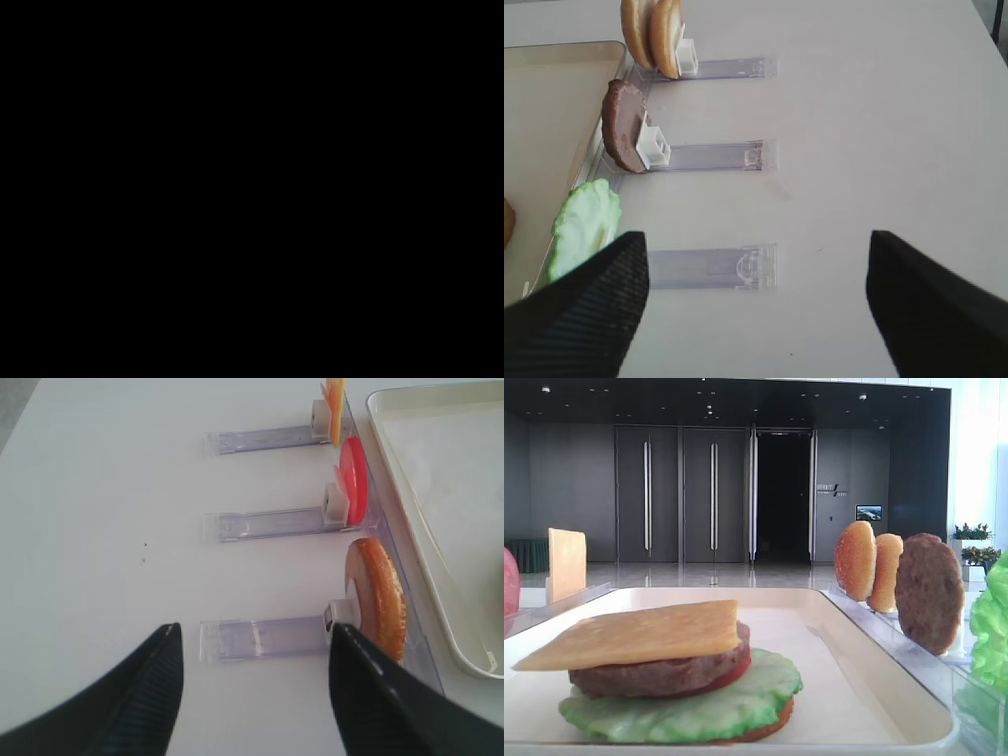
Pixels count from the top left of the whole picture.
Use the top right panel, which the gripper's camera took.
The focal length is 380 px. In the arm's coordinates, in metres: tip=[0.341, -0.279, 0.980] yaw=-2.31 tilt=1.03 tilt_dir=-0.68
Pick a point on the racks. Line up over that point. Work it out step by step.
Racks: at (709, 266)
Spot straight below the gripper: (784, 376)
Error right in the picture ≈ -0.062 m
Error up in the picture ≈ 0.088 m
Picture right, in the arm's axes = (cos(yaw), sin(yaw)) = (cos(-2.31), sin(-2.31)) = (-0.674, -0.739)
Picture up, in the arm's axes = (-sin(yaw), cos(yaw)) = (0.739, -0.674)
Move = error right * picture right + error up * picture up = -0.062 * (-0.674, -0.739) + 0.088 * (0.739, -0.674) = (0.107, -0.013) m
Target = tip + move = (0.341, -0.279) + (0.107, -0.013) = (0.448, -0.292) m
Distance to move = sqrt(0.107^2 + (-0.013)^2) = 0.108 m
Lined up before moving (within 0.02 m)? 0.108 >= 0.02, so no
